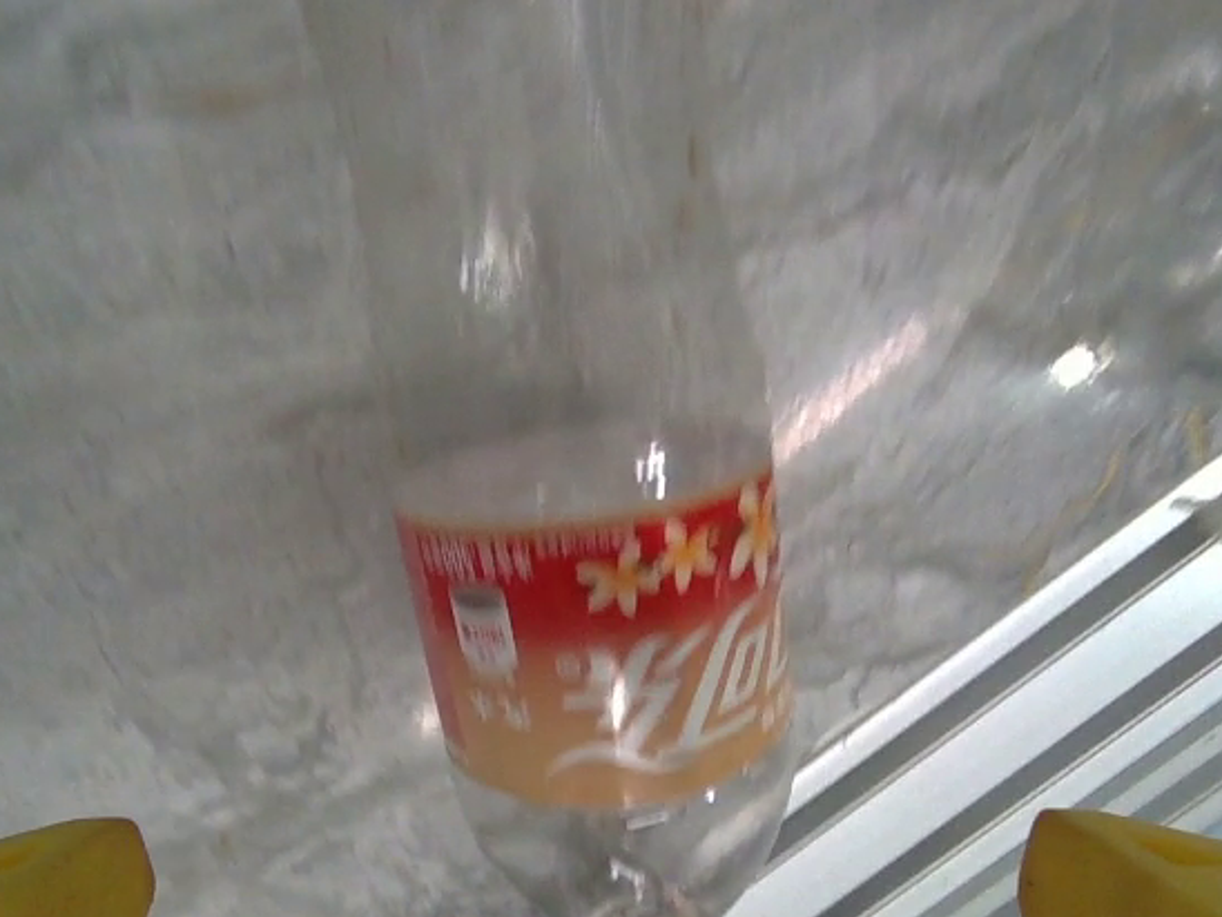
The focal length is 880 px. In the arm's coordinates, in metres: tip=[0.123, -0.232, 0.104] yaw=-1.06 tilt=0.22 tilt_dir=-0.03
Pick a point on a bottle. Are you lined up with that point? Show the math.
Bottle: pixel (569, 362)
Where the gripper would land: (530, 591)
Gap right in the image ≈ 0.009 m
Gap up in the image ≈ 0.047 m
Image right, in the arm's axes = (cos(yaw), sin(yaw)) = (cos(-1.06), sin(-1.06)) = (0.489, -0.872)
Image up, in the arm's axes = (-sin(yaw), cos(yaw)) = (0.872, 0.489)
Move = gap right × image right + gap up × image up = 0.009 × (0.489, -0.872) + 0.047 × (0.872, 0.489) = (0.045, 0.015) m
Goal = tip + move = (0.123, -0.232) + (0.045, 0.015) = (0.168, -0.217) m
Distance to move = √(0.045² + 0.015²) = 0.047 m
Lined up (within 0.02 m)? 0.047 ≥ 0.02, so no
